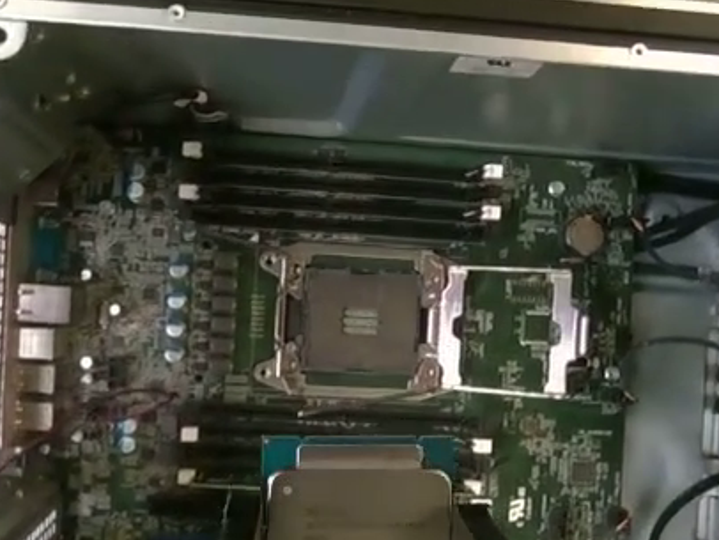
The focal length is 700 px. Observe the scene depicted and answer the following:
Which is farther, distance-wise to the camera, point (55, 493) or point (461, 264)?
point (461, 264)

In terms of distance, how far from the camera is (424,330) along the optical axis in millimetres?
357

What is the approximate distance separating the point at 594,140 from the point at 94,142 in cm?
24.0

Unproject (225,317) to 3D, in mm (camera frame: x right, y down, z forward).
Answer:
(-66, 23, 338)

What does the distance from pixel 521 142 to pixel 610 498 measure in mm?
190

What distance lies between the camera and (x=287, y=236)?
352mm

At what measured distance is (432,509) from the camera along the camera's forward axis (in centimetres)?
16.0

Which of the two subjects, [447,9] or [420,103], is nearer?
[447,9]

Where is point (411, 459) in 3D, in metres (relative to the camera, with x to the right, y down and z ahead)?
(0.012, 0.045, 0.165)

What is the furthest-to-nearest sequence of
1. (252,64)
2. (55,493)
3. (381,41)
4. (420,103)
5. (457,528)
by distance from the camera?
(55,493)
(420,103)
(252,64)
(381,41)
(457,528)

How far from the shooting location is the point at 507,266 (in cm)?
36.8

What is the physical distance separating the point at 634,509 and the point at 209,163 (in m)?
0.294

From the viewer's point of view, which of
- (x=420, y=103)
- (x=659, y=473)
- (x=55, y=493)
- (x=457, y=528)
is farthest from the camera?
(x=659, y=473)

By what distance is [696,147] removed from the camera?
1.133 feet

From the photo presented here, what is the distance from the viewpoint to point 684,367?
39.9 centimetres

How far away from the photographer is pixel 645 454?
1.288ft

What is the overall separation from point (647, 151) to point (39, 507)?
33.6 centimetres

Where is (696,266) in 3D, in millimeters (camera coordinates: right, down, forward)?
(187, -1, 403)

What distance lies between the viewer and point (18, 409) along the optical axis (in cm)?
30.8

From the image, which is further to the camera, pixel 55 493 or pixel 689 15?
pixel 55 493

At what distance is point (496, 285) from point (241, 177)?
0.462 feet

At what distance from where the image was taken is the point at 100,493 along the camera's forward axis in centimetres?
33.1

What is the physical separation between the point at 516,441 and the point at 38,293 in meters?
0.246
